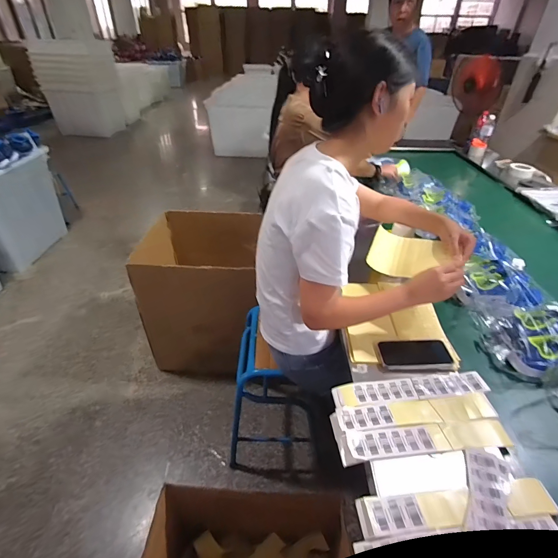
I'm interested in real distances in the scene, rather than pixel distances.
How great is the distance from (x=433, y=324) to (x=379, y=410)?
11.98 inches

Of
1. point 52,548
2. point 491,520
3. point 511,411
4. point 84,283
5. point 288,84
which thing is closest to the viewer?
point 491,520

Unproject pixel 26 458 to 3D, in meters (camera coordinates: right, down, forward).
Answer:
(-0.923, 0.655, 1.193)

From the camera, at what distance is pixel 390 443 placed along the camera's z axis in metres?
0.600

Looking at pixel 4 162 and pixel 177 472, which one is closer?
pixel 177 472

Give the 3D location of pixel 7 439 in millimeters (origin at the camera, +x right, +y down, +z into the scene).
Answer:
(-1030, 608, 1236)

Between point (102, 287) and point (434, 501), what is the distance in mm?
1953

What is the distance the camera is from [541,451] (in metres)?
0.622

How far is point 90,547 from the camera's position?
3.326 feet

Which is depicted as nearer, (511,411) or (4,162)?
(511,411)

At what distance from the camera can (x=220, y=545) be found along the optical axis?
36.03 inches

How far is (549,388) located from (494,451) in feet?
0.805

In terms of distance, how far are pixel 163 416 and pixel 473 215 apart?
1.454 m

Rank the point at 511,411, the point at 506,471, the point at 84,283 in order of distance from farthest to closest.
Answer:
the point at 84,283
the point at 511,411
the point at 506,471

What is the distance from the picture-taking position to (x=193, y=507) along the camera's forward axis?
88.9 centimetres

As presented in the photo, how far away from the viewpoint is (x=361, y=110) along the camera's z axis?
688 millimetres

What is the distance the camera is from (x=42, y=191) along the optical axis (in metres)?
2.138

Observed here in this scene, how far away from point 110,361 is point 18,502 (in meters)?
0.573

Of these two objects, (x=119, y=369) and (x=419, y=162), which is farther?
(x=419, y=162)

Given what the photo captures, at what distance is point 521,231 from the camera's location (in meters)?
1.435

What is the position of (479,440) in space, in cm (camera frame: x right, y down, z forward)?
(36.8, 29.6, 60.8)

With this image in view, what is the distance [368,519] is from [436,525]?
10.1 centimetres

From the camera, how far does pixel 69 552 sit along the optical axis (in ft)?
3.349
